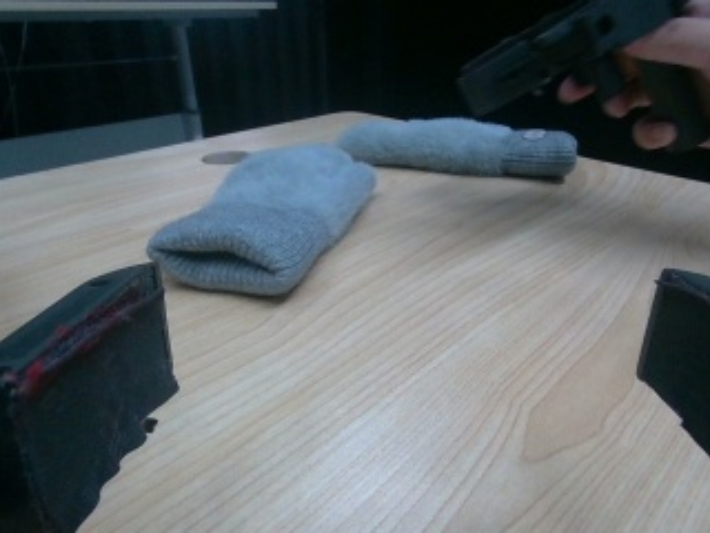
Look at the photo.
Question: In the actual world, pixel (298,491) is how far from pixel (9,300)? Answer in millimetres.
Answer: 196 mm

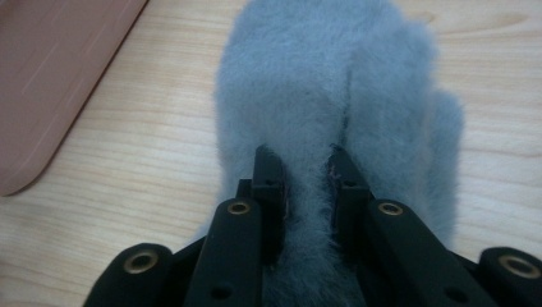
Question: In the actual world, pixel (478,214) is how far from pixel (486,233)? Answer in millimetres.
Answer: 9 mm

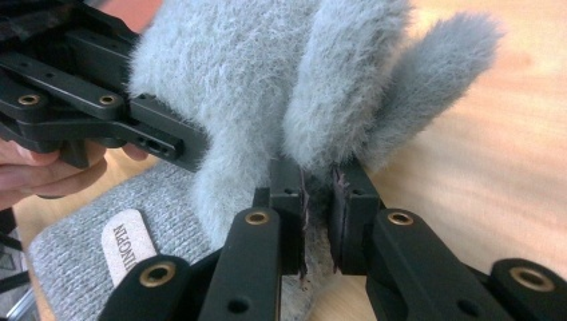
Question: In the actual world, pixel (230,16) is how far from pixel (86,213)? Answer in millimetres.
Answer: 220 mm

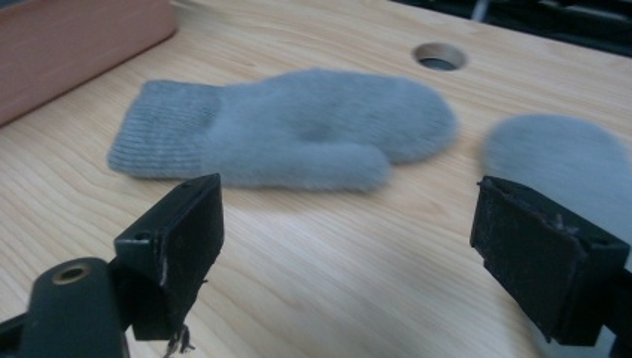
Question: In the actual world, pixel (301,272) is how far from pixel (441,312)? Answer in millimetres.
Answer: 73 mm

